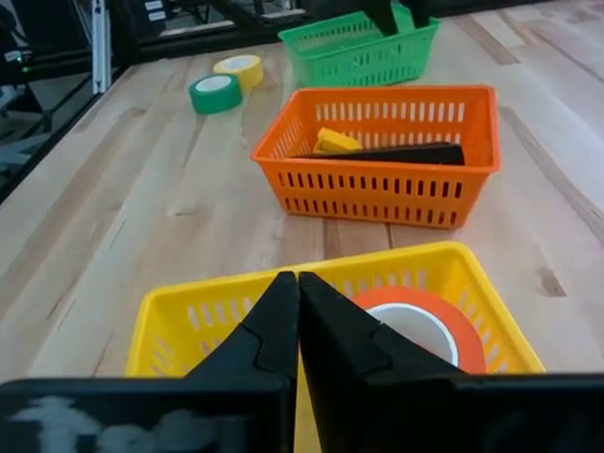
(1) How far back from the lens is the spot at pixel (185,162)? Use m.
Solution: 0.393
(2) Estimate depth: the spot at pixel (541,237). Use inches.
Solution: 10.4
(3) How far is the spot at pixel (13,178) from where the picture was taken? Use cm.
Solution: 41.5
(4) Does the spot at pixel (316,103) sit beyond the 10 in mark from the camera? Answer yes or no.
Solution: yes
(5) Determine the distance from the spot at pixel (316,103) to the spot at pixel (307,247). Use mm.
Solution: 135
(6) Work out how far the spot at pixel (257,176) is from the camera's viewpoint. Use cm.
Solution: 35.7
